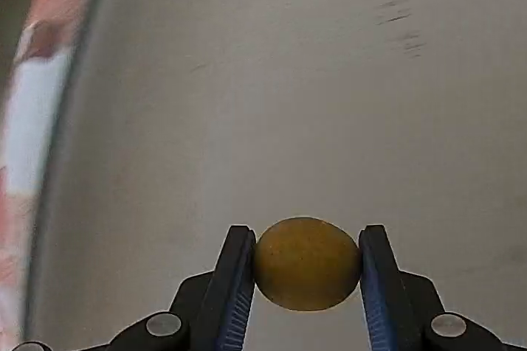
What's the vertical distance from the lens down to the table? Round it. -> Roughly 7 in
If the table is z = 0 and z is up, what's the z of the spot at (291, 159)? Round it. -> Roughly 0 in
